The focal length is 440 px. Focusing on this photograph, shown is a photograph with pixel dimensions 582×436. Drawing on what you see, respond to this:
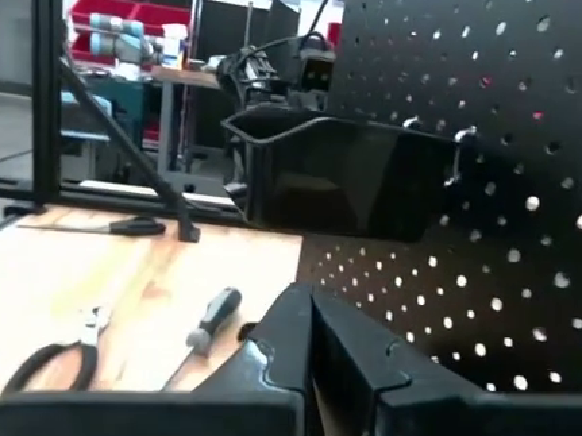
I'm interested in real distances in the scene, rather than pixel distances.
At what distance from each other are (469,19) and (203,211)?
23.03 inches

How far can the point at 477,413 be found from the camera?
0.037 m

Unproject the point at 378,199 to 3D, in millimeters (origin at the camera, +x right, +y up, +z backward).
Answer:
(48, 10, -242)

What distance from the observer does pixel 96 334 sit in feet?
1.281

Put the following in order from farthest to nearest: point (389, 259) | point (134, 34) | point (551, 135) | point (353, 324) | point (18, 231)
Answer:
1. point (134, 34)
2. point (18, 231)
3. point (389, 259)
4. point (551, 135)
5. point (353, 324)

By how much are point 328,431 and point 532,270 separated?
0.160 m

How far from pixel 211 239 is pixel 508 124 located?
0.530m

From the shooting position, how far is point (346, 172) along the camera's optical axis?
0.229 metres

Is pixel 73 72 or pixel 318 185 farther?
pixel 73 72

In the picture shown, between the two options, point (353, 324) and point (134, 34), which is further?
point (134, 34)

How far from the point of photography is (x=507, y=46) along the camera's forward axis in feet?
0.743

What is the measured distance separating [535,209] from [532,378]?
0.077 meters

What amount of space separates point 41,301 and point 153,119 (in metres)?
2.601

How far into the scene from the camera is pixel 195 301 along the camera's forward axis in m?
0.491

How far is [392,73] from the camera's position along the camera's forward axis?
31.3 cm

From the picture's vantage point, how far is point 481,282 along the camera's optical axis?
0.755 feet

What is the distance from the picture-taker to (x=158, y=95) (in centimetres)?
280.6

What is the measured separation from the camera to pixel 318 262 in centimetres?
39.7

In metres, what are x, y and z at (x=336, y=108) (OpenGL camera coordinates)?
(0.039, 0.095, -0.383)

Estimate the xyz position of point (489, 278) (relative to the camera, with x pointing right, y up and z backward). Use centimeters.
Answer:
(10.1, -3.1, -22.6)

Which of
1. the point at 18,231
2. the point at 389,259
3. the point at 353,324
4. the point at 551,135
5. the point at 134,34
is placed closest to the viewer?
the point at 353,324

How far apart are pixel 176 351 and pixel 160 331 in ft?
0.122

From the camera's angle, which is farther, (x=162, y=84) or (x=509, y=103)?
(x=162, y=84)
